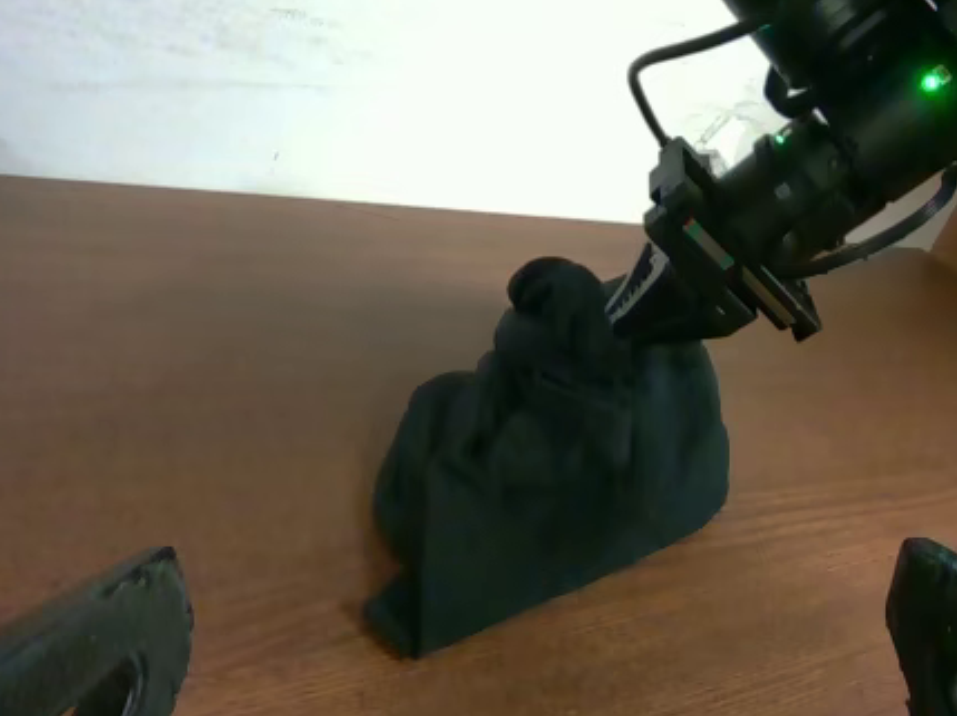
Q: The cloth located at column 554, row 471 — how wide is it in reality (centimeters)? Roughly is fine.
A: 14 centimeters
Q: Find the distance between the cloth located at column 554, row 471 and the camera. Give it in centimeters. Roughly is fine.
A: 34 centimeters
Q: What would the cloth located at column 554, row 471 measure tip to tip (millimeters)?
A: 191 millimeters
